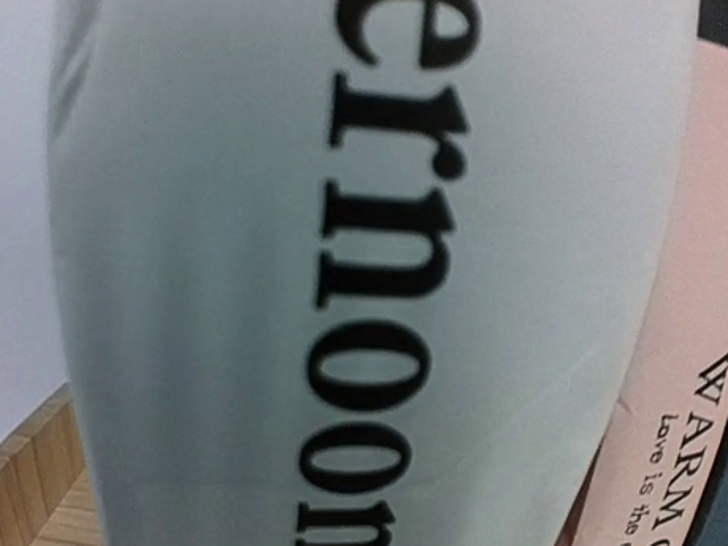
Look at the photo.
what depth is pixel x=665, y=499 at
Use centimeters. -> 10.4 centimeters
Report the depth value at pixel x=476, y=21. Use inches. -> 1.7 inches
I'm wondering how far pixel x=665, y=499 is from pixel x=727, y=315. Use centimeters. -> 4.3 centimeters
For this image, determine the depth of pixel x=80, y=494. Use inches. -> 10.5 inches
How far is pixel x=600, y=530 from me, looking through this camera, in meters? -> 0.104 meters
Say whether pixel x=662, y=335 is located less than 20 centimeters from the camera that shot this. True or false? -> True
